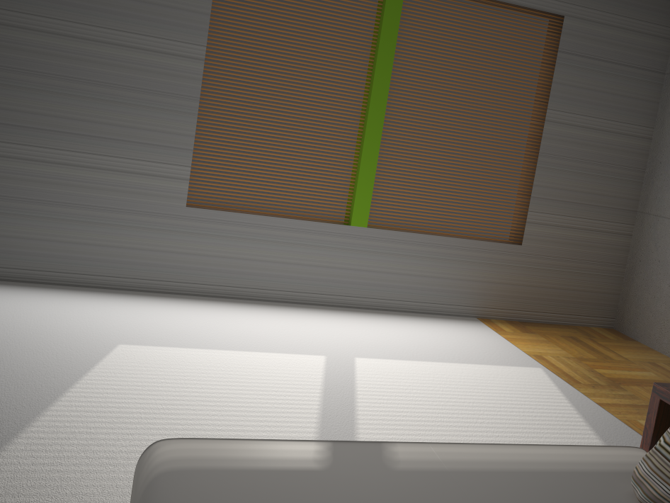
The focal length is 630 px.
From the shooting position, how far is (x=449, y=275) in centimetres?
523

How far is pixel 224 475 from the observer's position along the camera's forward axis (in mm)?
1548

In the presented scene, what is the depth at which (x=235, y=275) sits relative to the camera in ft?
15.8

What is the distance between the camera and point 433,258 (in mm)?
5160

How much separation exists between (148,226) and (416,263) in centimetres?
211

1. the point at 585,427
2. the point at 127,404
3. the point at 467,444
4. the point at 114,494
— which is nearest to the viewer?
the point at 467,444

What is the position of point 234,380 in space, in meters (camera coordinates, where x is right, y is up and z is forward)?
(-0.53, -0.68, 3.37)

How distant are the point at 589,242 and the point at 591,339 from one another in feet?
2.79

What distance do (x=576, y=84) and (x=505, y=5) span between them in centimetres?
91

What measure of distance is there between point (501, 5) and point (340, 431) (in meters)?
3.80

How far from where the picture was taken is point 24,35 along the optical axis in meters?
4.11

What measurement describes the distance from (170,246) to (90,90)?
123 centimetres

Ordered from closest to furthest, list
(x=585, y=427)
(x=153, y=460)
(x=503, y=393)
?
(x=153, y=460), (x=585, y=427), (x=503, y=393)

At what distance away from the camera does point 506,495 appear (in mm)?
1646

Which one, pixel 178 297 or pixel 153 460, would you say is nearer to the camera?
pixel 153 460

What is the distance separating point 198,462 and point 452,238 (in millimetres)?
3865

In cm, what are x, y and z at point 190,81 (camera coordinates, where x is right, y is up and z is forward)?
(-104, 122, 441)

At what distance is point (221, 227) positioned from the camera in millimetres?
4697

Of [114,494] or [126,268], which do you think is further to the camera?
[126,268]

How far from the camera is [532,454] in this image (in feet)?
6.21

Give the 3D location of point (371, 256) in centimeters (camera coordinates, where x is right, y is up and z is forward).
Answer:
(29, -4, 503)

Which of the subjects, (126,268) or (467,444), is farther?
(126,268)

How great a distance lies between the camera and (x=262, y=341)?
13.2ft
